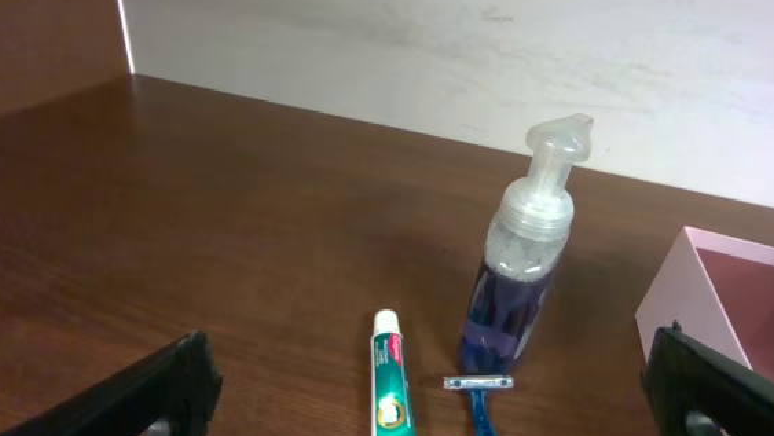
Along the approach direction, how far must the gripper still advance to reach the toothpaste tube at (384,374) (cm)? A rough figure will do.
12 centimetres forward.

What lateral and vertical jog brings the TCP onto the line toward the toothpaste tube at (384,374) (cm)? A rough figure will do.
3 centimetres to the left and 14 centimetres down.

